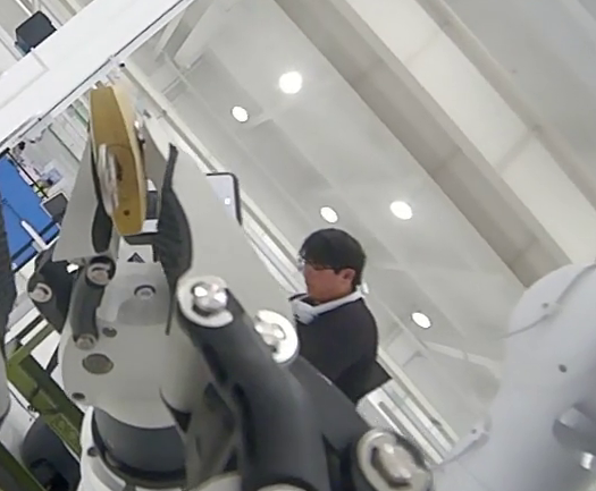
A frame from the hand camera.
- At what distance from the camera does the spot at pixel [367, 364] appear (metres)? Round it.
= 1.8
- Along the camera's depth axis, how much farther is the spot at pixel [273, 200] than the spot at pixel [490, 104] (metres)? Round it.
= 1.3
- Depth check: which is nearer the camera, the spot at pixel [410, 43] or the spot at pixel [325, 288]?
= spot at pixel [325, 288]
